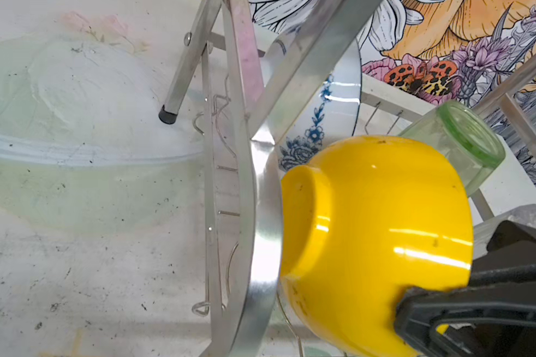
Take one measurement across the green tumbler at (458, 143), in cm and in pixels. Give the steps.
Real size ≈ 6.4 cm
Edges: (425, 115), (492, 171)
Size in pixels = √((492 - 425)² + (171 - 115)²) = 87 px
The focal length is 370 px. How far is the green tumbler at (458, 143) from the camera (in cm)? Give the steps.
Distance = focal length · real size / size in pixels = 370 · 6.4 / 87 = 27.2 cm
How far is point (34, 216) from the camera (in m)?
0.234
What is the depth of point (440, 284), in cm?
14.8
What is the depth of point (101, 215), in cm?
25.7
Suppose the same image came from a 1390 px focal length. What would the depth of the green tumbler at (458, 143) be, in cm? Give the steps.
Distance = focal length · real size / size in pixels = 1390 · 6.4 / 87 = 102.3 cm
